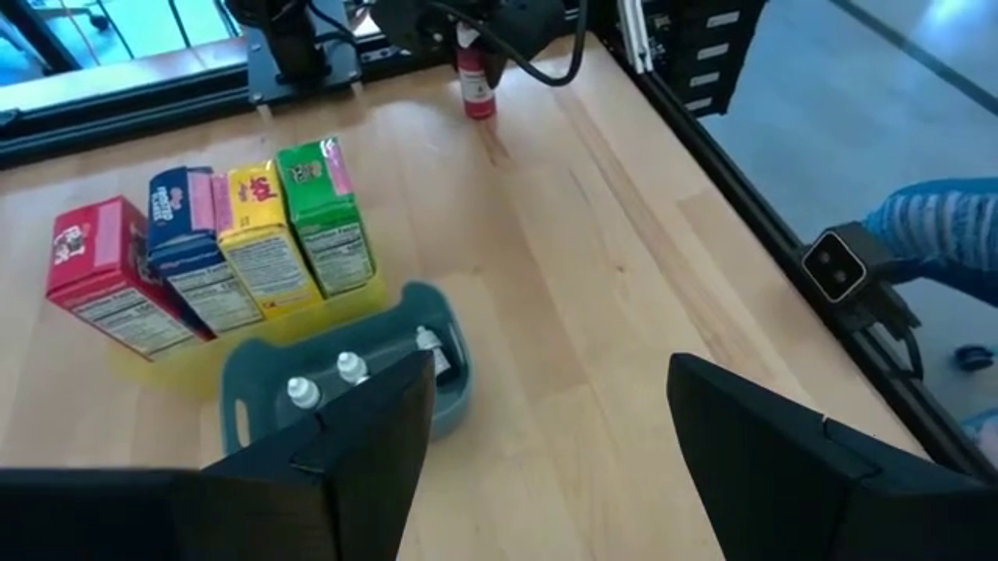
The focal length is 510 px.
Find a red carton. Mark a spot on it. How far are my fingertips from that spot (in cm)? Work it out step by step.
Where the fingertips would meet: pixel (550, 373), depth ≈ 11.0 cm
Red carton: pixel (94, 281), depth ≈ 29.1 cm
Ahead = object depth - fingertip depth = 29.1 - 11.0 = 18.1 cm
Right of the fingertips ≈ -24.9 cm
Down from the fingertips ≈ -2.1 cm
Total distance = sqrt(ahead^2 + right^2 + down^2) = sqrt(18.1^2 + (-24.9)^2 + (-2.1)^2) = 30.9 cm
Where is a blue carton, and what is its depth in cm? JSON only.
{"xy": [184, 251], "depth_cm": 29.7}
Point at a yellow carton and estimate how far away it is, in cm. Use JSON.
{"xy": [258, 234], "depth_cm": 30.2}
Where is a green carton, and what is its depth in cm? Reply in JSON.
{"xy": [329, 220], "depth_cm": 31.5}
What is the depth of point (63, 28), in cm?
206.7
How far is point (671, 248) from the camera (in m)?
0.434
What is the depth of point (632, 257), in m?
0.431
